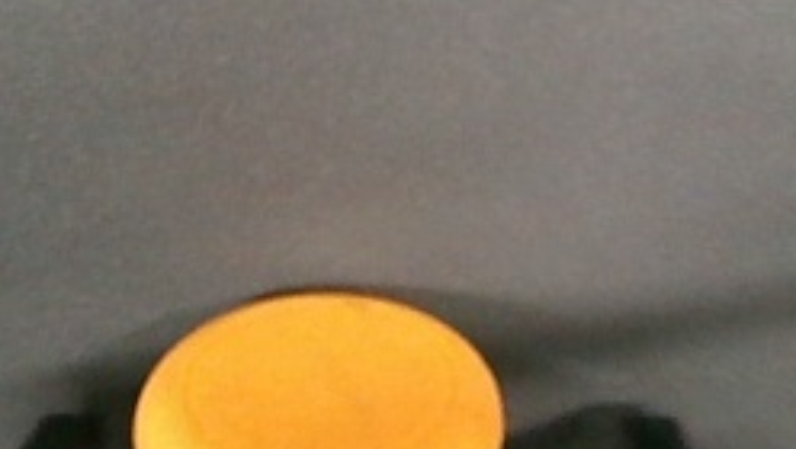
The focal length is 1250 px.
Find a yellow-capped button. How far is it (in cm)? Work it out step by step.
Location: (319, 421)
Endpoints: (136, 423), (502, 423)
Apparent size = 502 − 136 = 366 px
True size ≈ 3.9 cm
Depth = focal length × true size / apparent size = 1250 × 3.9 / 366 = 13.3 cm
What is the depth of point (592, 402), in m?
0.152
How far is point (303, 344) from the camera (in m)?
0.140
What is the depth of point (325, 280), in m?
0.147
